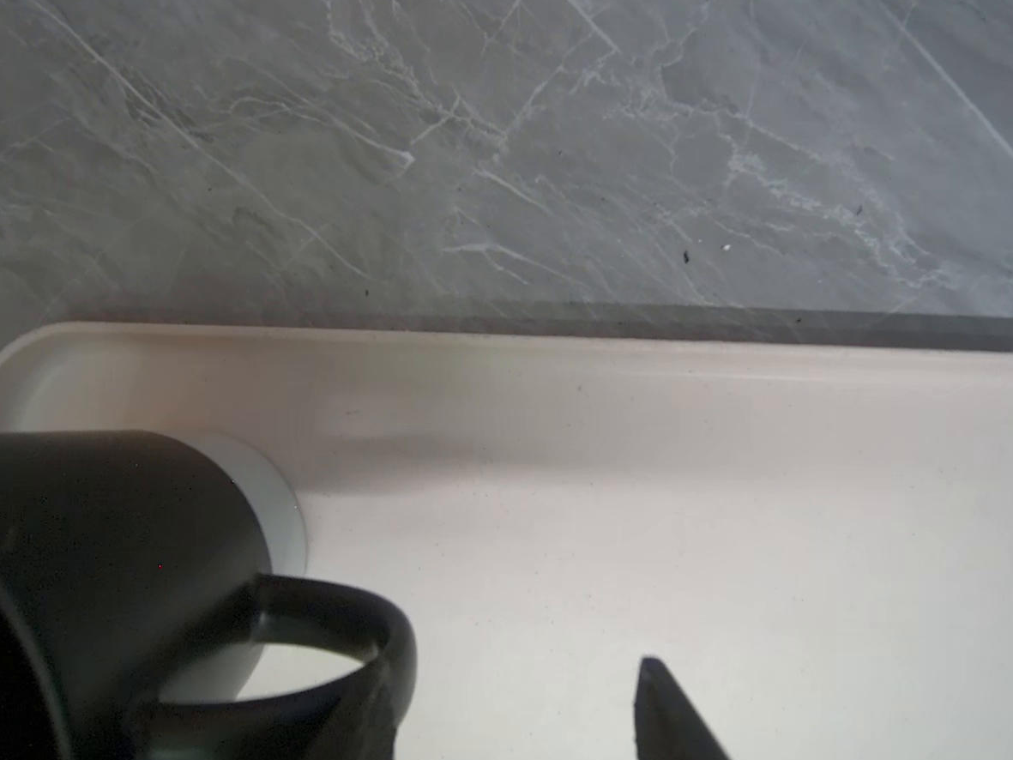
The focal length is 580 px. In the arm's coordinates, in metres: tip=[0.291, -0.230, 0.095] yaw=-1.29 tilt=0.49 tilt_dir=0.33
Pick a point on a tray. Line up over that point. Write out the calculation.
Tray: pixel (870, 573)
Going straight down, the gripper lands at: (514, 552)
Error right in the image ≈ 0.104 m
Error up in the image ≈ -0.004 m
Image right, in the arm's axes = (cos(yaw), sin(yaw)) = (cos(-1.29), sin(-1.29)) = (0.277, -0.961)
Image up, in the arm's axes = (-sin(yaw), cos(yaw)) = (0.961, 0.277)
Move = error right × image right + error up × image up = 0.104 × (0.277, -0.961) + (-0.004) × (0.961, 0.277) = (0.025, -0.101) m
Goal = tip + move = (0.291, -0.230) + (0.025, -0.101) = (0.316, -0.331) m
Distance to move = √(0.025² + (-0.101)²) = 0.104 m
Lined up before the move (within 0.02 m)? 0.104 ≥ 0.02, so no
